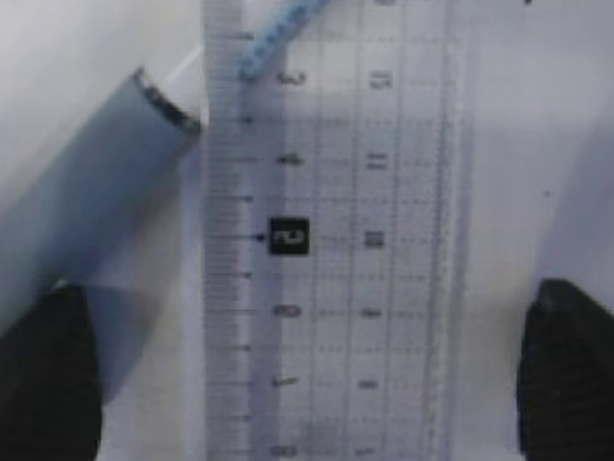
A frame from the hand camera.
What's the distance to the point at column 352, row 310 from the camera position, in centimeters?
Roughly 11.5 centimeters from the viewpoint.
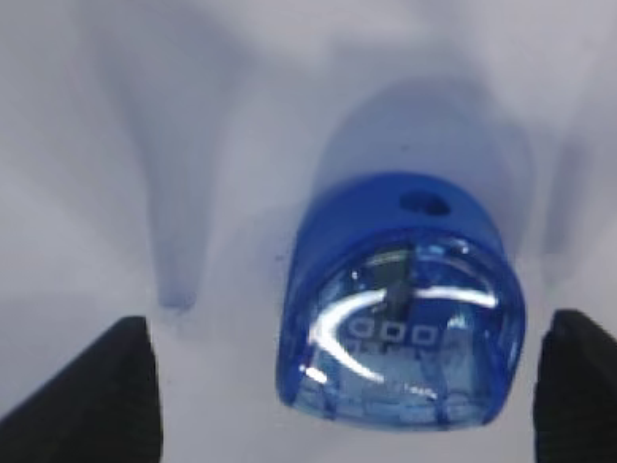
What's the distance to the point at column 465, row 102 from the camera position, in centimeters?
Roughly 11.7 centimeters from the viewpoint.
